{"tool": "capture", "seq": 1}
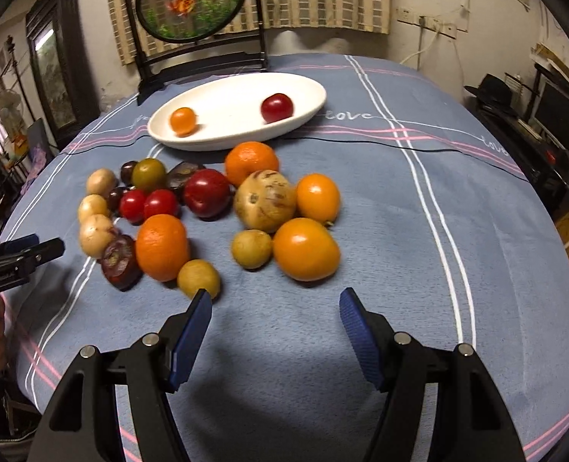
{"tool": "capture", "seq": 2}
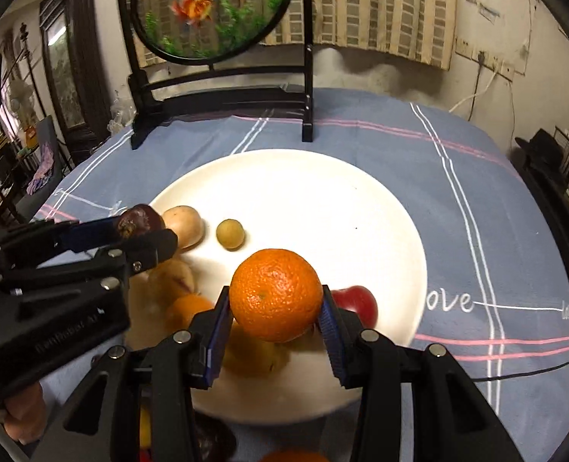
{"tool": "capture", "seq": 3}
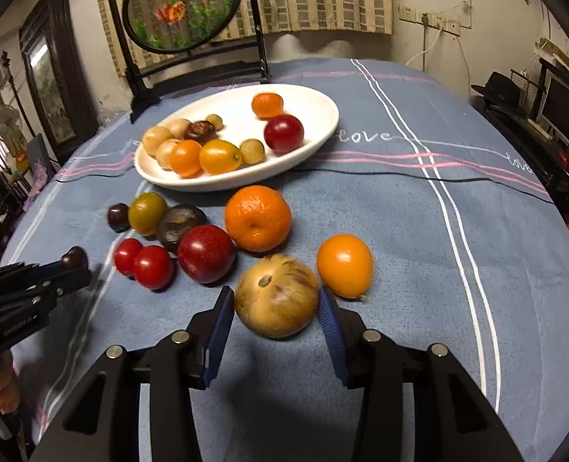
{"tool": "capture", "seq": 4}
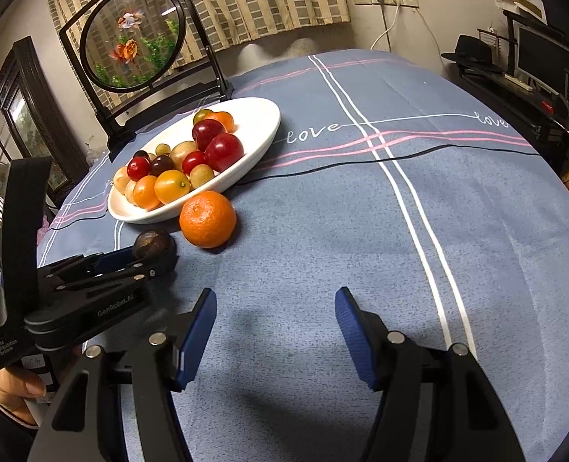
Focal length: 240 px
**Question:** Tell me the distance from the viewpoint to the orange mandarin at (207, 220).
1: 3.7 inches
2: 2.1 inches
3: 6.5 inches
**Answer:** 3

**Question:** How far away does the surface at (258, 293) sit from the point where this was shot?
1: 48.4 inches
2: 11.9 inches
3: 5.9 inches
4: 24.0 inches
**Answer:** 3

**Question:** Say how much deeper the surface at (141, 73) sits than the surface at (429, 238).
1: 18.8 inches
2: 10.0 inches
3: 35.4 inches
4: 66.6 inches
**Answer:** 2

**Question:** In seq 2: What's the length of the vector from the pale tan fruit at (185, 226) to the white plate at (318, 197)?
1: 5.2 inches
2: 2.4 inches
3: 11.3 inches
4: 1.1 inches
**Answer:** 1

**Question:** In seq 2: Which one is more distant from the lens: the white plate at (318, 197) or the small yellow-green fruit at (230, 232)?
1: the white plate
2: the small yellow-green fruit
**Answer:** 1

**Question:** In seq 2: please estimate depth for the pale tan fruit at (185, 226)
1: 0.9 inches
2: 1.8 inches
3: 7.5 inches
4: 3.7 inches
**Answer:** 3

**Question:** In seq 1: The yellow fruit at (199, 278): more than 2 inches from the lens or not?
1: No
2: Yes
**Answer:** 2

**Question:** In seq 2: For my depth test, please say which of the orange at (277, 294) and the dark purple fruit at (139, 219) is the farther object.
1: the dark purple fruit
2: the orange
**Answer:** 1

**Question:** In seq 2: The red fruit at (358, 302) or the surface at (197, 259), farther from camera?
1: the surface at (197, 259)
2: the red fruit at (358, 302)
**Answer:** 1

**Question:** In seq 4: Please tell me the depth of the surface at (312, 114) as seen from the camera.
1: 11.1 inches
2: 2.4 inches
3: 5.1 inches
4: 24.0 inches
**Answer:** 1

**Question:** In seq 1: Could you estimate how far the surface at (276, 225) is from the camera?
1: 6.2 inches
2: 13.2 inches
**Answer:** 1

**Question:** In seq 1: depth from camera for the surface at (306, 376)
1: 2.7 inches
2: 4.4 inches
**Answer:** 2

